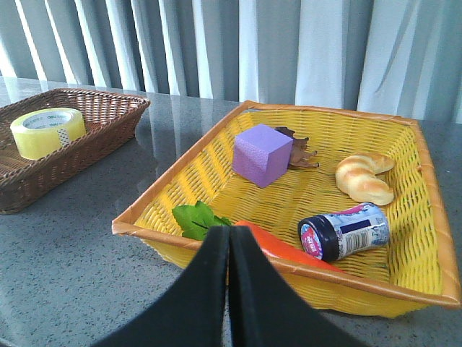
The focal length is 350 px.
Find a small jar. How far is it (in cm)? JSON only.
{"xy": [330, 236], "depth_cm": 34.9}
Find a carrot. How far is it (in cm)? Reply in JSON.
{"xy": [275, 247], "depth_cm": 33.6}
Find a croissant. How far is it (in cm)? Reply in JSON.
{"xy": [356, 171], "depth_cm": 46.3}
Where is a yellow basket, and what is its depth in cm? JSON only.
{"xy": [397, 278], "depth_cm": 33.8}
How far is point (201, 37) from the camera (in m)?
0.797
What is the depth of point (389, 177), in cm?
50.1
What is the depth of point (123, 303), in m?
0.345
